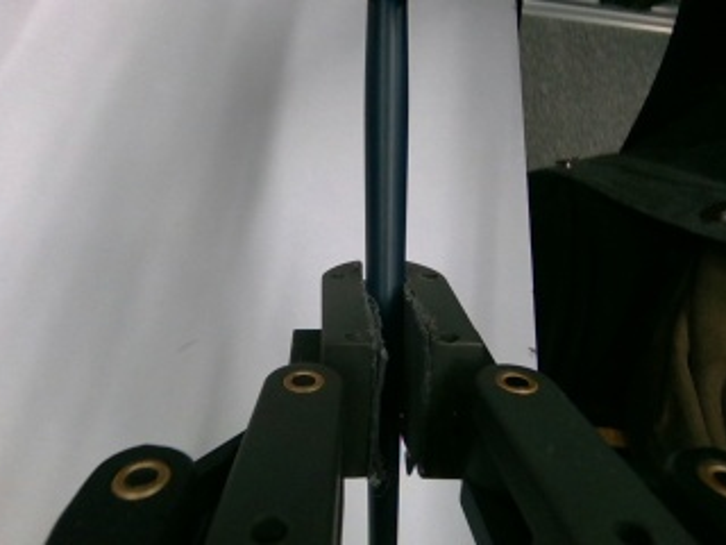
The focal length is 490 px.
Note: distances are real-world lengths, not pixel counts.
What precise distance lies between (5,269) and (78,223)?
3.3 cm

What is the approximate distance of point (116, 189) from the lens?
0.21m

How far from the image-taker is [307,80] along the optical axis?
0.25 m

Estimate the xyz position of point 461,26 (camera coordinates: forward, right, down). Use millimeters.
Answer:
(272, 54, -135)

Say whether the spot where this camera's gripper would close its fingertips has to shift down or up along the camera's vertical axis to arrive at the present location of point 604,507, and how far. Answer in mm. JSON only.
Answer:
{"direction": "down", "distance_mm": 17}

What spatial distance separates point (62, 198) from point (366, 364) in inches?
7.54

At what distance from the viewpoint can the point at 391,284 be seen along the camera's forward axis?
0.10 m

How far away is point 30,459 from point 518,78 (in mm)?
276

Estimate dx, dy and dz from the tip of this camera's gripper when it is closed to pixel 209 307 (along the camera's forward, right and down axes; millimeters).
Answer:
(81, -65, 7)

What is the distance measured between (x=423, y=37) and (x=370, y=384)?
23.7 centimetres

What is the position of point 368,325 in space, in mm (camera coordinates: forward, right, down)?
(85, 1, 9)

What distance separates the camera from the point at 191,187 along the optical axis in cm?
21.7

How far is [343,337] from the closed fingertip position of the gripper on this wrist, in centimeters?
3.3

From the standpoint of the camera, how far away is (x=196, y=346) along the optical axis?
0.619ft

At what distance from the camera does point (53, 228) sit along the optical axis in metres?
0.20

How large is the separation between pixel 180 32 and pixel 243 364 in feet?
0.60

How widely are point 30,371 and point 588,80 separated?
128.3 centimetres

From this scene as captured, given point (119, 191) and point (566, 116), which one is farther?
point (566, 116)

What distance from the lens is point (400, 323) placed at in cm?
9.6

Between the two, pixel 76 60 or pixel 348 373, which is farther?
pixel 76 60

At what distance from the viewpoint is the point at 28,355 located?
0.595ft

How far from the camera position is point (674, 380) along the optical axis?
0.931ft

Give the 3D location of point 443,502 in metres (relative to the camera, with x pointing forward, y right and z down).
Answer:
(0.173, 0.028, 0.080)

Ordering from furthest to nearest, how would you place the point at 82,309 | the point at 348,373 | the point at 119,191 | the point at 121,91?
the point at 121,91
the point at 119,191
the point at 82,309
the point at 348,373

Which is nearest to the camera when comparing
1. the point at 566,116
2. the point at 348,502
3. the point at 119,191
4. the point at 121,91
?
the point at 348,502

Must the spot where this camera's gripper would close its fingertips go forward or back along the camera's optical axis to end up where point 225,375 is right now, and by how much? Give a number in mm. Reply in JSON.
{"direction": "forward", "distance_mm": 71}
